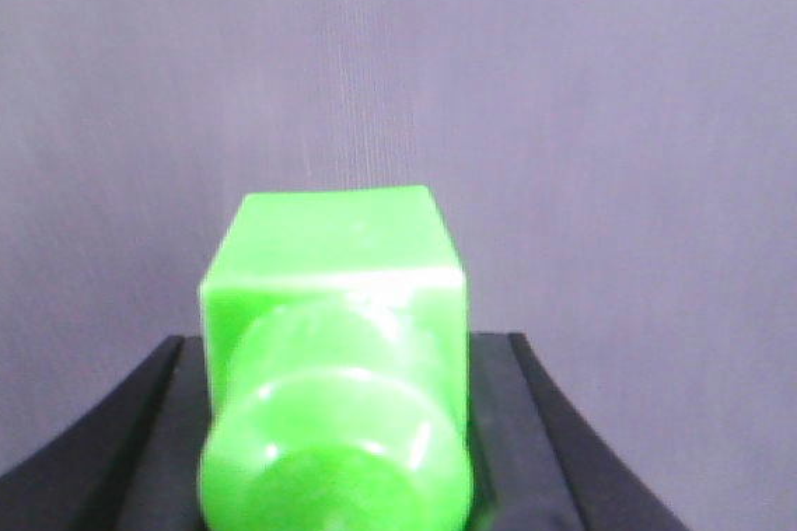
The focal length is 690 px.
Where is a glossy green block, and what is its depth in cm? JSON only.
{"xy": [335, 294], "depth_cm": 9.3}
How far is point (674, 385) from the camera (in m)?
0.28
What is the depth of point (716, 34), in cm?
36.3
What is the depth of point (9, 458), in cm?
26.1
